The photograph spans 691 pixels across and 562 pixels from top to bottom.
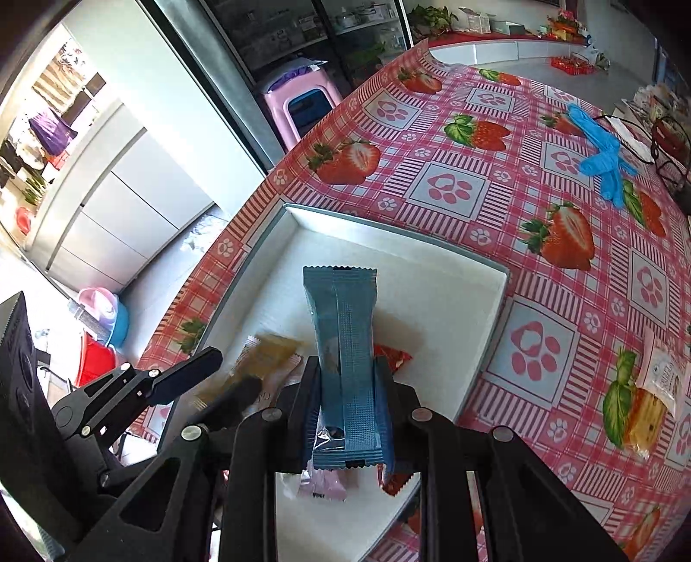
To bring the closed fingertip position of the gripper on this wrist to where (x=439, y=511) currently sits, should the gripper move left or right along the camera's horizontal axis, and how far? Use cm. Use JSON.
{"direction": "right", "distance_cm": 1.9}

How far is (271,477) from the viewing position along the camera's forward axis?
0.184 feet

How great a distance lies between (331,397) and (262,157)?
120.1cm

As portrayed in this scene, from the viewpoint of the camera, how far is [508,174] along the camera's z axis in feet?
0.755

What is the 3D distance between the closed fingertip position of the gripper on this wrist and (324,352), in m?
0.021

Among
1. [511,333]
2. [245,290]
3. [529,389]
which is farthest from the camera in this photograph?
[245,290]

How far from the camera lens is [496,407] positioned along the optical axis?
159 mm

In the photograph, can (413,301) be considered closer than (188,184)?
Yes

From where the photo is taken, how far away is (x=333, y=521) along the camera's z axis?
151 mm

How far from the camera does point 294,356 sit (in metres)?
0.193

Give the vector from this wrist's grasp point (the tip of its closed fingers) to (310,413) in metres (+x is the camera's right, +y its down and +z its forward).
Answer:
(-0.014, 0.003, -0.046)

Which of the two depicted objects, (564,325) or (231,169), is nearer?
(564,325)

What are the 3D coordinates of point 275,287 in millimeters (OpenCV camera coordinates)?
(-70, -8, 248)

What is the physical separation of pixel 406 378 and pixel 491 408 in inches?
2.73

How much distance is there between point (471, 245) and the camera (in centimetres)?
21.2

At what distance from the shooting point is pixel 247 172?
105.3cm

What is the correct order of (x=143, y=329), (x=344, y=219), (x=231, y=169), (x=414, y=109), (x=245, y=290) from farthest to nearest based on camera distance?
(x=143, y=329) → (x=231, y=169) → (x=414, y=109) → (x=245, y=290) → (x=344, y=219)

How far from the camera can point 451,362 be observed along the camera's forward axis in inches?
6.97

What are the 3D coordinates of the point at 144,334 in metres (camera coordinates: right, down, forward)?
(-1.068, 0.205, 1.093)

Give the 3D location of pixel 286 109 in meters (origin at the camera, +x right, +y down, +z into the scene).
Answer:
(-0.250, -0.754, 0.869)

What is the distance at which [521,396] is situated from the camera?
0.155 meters

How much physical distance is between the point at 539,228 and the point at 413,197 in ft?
0.427

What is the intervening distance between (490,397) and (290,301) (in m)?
0.185

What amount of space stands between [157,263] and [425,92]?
5.108 ft

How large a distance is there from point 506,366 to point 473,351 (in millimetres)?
30

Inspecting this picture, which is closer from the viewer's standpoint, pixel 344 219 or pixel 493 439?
pixel 493 439

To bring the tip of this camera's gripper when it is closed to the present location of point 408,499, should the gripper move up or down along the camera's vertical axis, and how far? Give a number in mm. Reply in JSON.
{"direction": "down", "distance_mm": 87}
